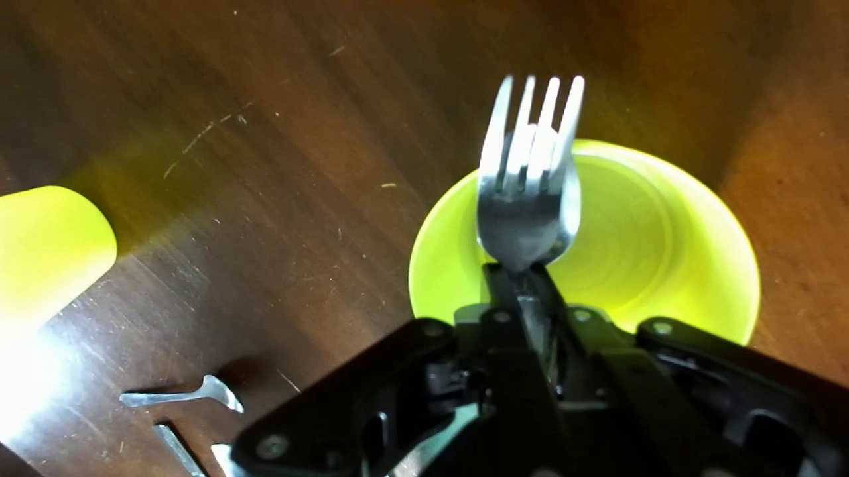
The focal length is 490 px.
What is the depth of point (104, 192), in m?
0.270
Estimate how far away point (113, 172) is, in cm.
26.2
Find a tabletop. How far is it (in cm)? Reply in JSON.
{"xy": [311, 172], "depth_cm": 23.0}
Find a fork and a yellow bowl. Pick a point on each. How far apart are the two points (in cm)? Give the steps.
Fork: at (520, 212), depth ≈ 15.9 cm
Yellow bowl: at (714, 258), depth ≈ 17.6 cm
Gap across the image ≈ 7.4 cm
Depth gap = 17.6 − 15.9 = 1.7 cm
Straight-line distance = √(gap across the image² + depth gap²) = √(7.4² + 1.7²) = 7.6 cm
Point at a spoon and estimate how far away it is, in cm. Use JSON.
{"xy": [573, 201], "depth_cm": 16.4}
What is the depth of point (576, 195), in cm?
16.4
